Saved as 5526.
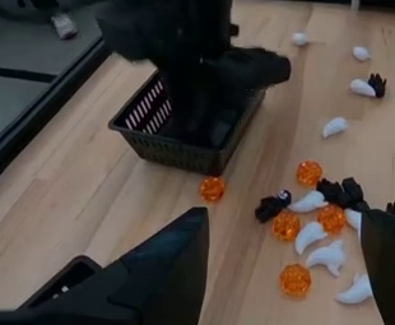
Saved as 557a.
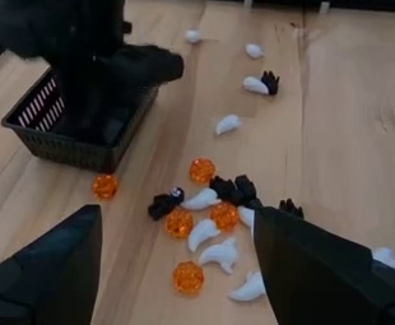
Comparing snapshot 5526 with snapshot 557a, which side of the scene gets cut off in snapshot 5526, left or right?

right

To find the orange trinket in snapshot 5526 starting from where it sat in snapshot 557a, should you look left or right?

right

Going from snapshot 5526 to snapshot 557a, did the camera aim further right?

yes

